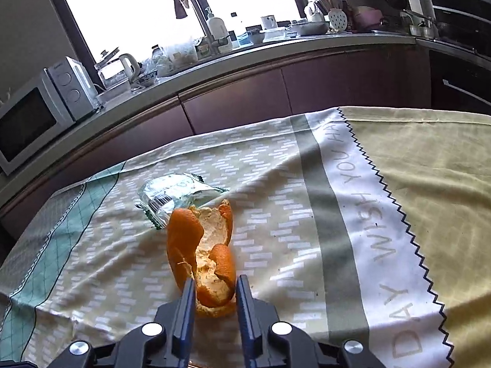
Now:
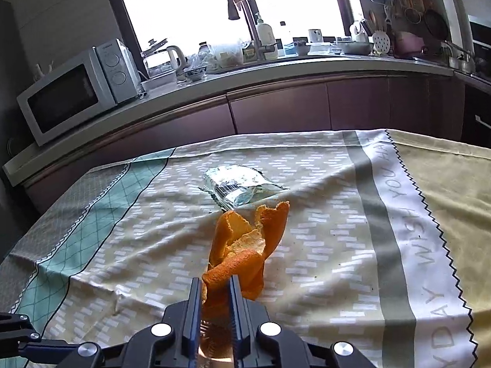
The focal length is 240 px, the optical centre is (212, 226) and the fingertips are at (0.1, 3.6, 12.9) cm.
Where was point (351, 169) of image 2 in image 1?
[296, 158]
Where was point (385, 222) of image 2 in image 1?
[335, 213]
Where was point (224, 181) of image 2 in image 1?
[156, 195]
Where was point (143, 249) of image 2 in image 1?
[93, 273]
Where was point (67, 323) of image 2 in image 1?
[38, 351]
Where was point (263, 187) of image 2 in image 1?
[200, 194]
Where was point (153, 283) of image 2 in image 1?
[102, 306]
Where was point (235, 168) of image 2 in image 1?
[172, 177]
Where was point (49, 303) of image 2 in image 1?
[22, 333]
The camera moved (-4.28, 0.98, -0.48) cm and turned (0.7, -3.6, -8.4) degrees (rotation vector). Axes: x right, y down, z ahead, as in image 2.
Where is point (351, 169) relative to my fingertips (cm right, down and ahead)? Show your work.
Match in image 1: (296, 158)
Lens distortion: too large to triangulate
Depth by eye ≈ 21.8 cm
Right of the camera ≈ 14.7 cm
Down from the camera ≈ -6.0 cm
From the fingertips = (right, down, depth) - fingertips = (14.7, -6.0, 21.8) - (0.1, 3.6, 12.9) = (14.6, -9.6, 8.9) cm
Between the fingers? no
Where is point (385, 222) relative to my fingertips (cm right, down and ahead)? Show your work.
Match in image 1: (335, 213)
Lens distortion: too large to triangulate
Depth by eye ≈ 16.5 cm
Right of the camera ≈ 14.7 cm
Down from the camera ≈ -0.3 cm
From the fingertips = (right, down, depth) - fingertips = (14.7, -0.3, 16.5) - (0.1, 3.6, 12.9) = (14.6, -3.9, 3.6) cm
Between the fingers? no
